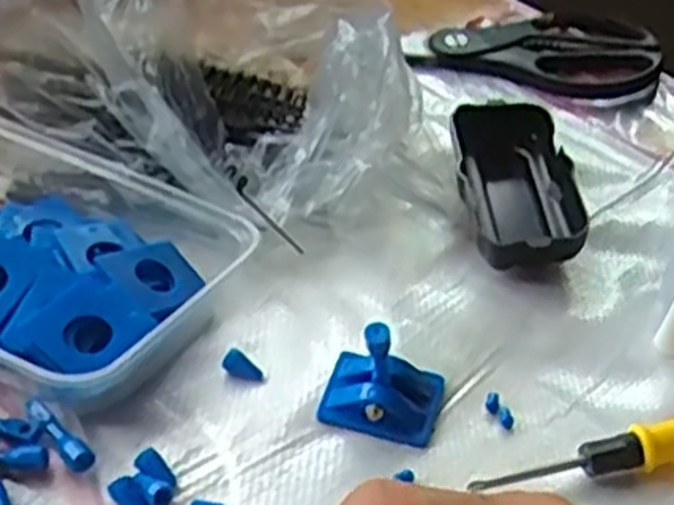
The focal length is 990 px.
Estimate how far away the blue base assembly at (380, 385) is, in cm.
38.1
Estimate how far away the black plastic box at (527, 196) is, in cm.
47.7
